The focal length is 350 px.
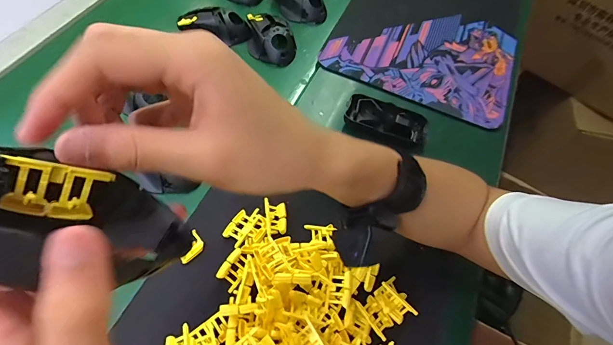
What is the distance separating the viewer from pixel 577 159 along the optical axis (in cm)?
106.8

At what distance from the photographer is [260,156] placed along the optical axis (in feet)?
0.567

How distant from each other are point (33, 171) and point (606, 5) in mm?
1389

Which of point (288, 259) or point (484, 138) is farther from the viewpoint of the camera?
point (484, 138)

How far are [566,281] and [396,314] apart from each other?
16.2 cm

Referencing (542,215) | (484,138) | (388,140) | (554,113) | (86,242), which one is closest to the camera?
(86,242)

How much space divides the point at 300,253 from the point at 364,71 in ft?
1.043

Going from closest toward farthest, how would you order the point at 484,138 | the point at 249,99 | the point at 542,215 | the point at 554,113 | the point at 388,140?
the point at 249,99 < the point at 542,215 < the point at 388,140 < the point at 484,138 < the point at 554,113

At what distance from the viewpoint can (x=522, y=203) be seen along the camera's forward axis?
0.301m

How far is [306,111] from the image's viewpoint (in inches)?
19.97

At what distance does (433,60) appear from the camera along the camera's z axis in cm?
58.6

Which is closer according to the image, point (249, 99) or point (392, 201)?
point (249, 99)

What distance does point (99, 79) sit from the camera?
0.492 ft

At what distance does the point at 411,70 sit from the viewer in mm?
566

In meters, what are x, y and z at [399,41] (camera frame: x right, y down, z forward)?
(0.158, -0.223, 0.595)

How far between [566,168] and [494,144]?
784 mm

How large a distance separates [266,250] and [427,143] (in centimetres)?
27.6

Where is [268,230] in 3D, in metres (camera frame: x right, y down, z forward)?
(-0.043, 0.064, 0.388)

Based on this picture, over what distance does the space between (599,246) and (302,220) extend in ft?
0.848

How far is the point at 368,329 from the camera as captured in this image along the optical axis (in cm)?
35.2

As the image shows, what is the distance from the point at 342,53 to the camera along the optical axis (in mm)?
565

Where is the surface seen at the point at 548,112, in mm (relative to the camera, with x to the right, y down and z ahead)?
(760, -188, 1095)

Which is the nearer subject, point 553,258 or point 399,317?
point 553,258
